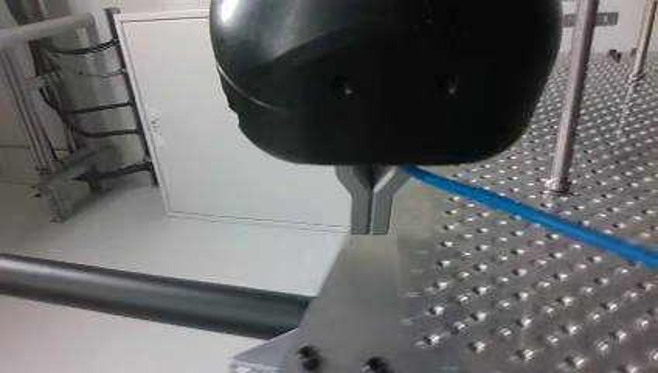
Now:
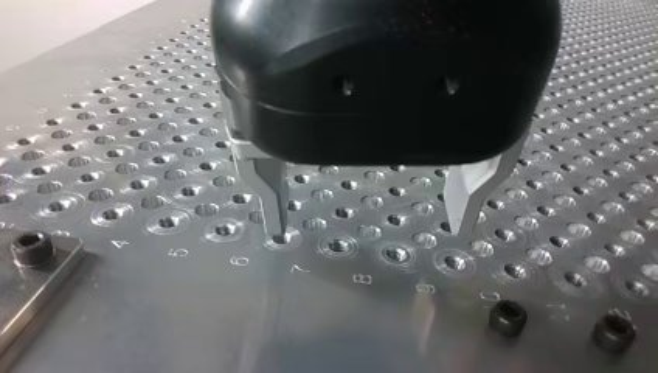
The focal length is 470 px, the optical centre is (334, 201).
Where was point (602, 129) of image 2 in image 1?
out of view
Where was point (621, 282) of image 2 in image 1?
out of view
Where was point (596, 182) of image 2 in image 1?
out of view
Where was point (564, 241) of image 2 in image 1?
out of view
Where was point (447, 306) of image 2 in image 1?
out of view
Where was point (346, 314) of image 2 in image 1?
out of view
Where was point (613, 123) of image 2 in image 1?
out of view
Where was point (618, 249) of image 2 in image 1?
out of view
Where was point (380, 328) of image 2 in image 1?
out of view
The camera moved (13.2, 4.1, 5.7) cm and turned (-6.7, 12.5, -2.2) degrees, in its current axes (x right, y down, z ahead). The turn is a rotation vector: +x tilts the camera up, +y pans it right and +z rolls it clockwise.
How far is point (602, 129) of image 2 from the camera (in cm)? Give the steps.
Same point in image 1: out of view, so can't triangulate
Depth by eye ~ 26.5 cm
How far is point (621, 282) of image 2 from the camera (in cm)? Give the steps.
Same point in image 1: out of view, so can't triangulate
Depth by eye ~ 16.0 cm
